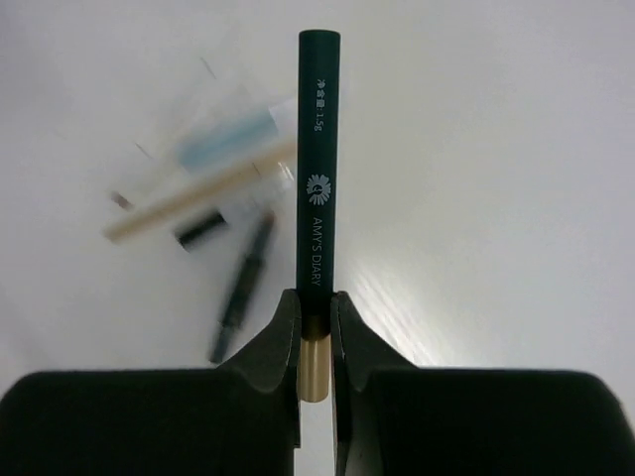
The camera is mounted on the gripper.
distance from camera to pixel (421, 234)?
about 0.28 m
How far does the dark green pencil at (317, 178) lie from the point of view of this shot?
about 0.12 m
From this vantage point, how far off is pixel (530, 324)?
about 0.27 m
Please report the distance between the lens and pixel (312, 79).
about 0.12 m
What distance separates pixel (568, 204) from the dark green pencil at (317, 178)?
about 0.23 m
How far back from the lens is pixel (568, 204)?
about 0.28 m
